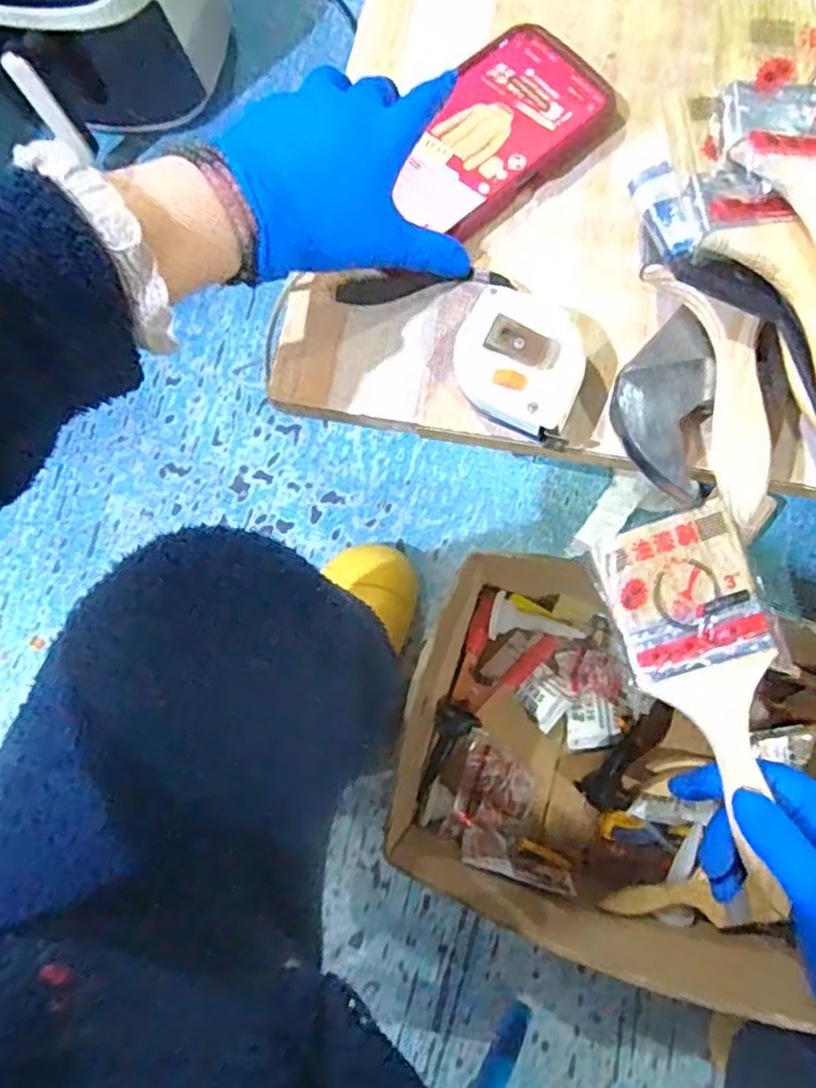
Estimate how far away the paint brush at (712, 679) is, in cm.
33.2
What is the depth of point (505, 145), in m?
0.38
